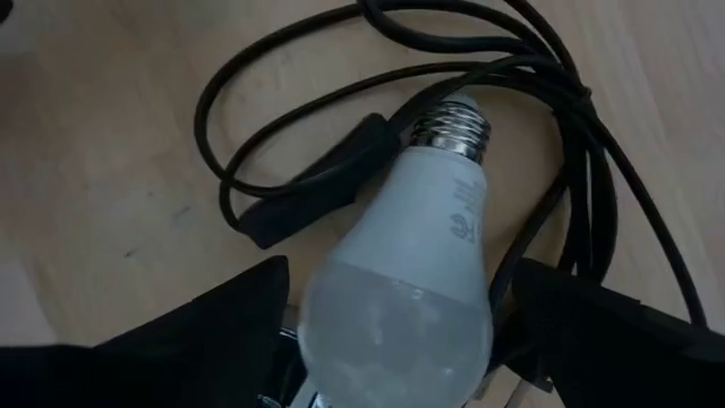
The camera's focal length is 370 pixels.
the inline switch at (318, 187) depth (from camera) = 5.1 in
sideways move to the inline switch at (318, 187) = Left 1.0 in
the lightbulb at (408, 285) depth = 3.5 in
